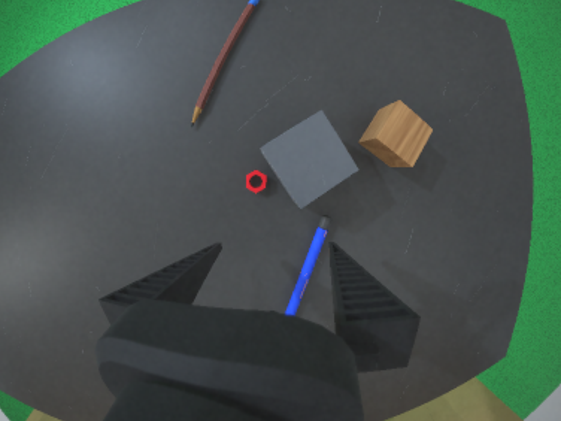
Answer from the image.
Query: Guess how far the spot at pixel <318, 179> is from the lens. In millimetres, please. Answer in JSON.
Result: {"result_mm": 164}
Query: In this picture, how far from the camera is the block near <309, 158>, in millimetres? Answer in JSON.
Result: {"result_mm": 161}
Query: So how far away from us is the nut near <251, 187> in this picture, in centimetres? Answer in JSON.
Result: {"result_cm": 20.1}
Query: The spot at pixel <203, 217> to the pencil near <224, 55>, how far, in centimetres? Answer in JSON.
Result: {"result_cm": 13.7}
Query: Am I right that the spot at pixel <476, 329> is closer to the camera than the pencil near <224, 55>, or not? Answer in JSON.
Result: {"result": false}
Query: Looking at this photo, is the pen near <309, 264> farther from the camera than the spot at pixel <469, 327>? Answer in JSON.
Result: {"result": false}
